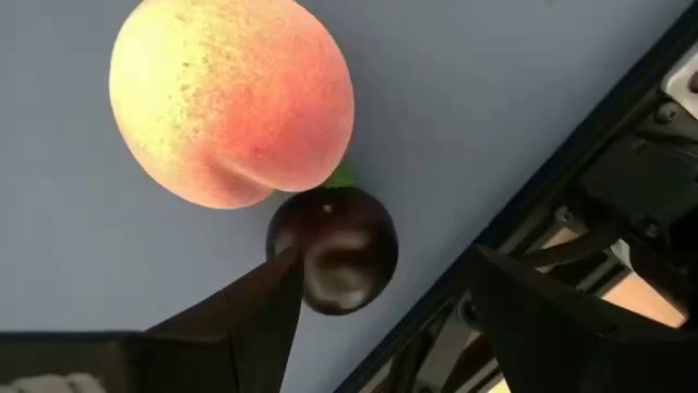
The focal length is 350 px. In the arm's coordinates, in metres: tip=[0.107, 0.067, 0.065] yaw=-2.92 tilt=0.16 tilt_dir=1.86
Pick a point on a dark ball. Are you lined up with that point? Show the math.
Dark ball: at (333, 248)
Going straight down, the gripper lands at: (370, 158)
Offset right in the picture: about -0.017 m
Offset up in the picture: about -0.016 m
Picture right, in the arm's axes = (cos(yaw), sin(yaw)) = (cos(-2.92), sin(-2.92)) = (-0.976, -0.220)
Picture up, in the arm's axes = (-sin(yaw), cos(yaw)) = (0.220, -0.976)
Move = offset right * picture right + offset up * picture up = -0.017 * (-0.976, -0.220) + (-0.016) * (0.220, -0.976) = (0.013, 0.019) m
New position = tip + move = (0.107, 0.067) + (0.013, 0.019) = (0.120, 0.086) m
Length of the move = sqrt(0.013^2 + 0.019^2) = 0.023 m
Lined up (within 0.02 m)? 0.023 >= 0.02, so no
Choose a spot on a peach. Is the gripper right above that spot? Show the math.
Peach: at (231, 100)
Going straight down, the gripper lands at: (370, 158)
Offset right in the picture: about -0.042 m
Offset up in the picture: about 0.046 m
Picture right, in the arm's axes = (cos(yaw), sin(yaw)) = (cos(-2.92), sin(-2.92)) = (-0.976, -0.220)
Picture up, in the arm's axes = (-sin(yaw), cos(yaw)) = (0.220, -0.976)
Move = offset right * picture right + offset up * picture up = -0.042 * (-0.976, -0.220) + 0.046 * (0.220, -0.976) = (0.051, -0.036) m
New position = tip + move = (0.107, 0.067) + (0.051, -0.036) = (0.158, 0.031) m
Length of the move = sqrt(0.051^2 + (-0.036)^2) = 0.062 m
Lined up (within 0.02 m)? 0.062 >= 0.02, so no
